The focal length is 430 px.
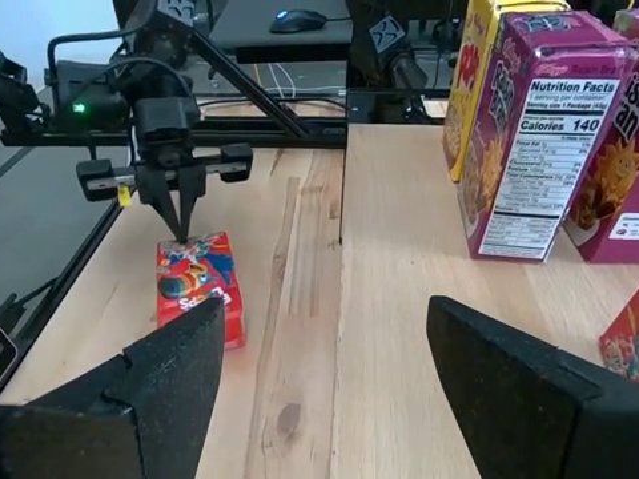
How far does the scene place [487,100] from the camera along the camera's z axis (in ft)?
0.852

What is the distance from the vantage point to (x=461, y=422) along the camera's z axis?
91mm

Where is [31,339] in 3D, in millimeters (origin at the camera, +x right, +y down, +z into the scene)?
(-279, 97, 394)

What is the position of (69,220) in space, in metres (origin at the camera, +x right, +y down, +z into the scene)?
(-1.201, -0.093, 1.980)

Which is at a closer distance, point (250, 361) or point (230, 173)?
point (250, 361)

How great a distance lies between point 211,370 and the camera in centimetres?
8.9

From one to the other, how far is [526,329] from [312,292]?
247 mm

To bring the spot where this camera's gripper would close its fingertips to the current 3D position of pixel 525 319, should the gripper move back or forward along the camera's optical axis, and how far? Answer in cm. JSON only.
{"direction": "forward", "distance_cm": 12.5}

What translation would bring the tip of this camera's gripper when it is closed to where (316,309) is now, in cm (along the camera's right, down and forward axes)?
(-0.7, 5.1, 32.2)

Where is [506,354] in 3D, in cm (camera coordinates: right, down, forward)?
(3.2, 2.0, 7.5)

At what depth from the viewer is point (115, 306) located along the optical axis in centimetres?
43.0

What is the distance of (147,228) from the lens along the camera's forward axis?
0.529 metres

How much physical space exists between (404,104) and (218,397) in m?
0.474

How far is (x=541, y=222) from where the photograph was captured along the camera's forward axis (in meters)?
0.248

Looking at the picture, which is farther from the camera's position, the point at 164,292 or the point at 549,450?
the point at 164,292

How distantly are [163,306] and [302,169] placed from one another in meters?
0.323

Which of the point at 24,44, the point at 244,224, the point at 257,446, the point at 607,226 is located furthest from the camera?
the point at 24,44

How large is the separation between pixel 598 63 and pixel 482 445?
183mm

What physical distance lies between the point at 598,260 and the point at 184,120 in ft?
1.187

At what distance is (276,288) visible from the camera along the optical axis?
45.2 cm

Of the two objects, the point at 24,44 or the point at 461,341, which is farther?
the point at 24,44

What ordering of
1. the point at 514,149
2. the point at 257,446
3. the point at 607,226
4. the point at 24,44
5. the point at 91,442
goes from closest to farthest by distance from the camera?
the point at 91,442 < the point at 514,149 < the point at 607,226 < the point at 257,446 < the point at 24,44

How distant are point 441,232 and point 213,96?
2.171 feet

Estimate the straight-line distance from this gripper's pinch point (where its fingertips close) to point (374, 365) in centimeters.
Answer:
11.1

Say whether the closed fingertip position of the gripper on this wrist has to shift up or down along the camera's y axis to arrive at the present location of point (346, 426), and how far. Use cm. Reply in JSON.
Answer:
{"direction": "down", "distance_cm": 6.1}

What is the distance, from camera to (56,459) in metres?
0.040

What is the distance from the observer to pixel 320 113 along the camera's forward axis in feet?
2.463
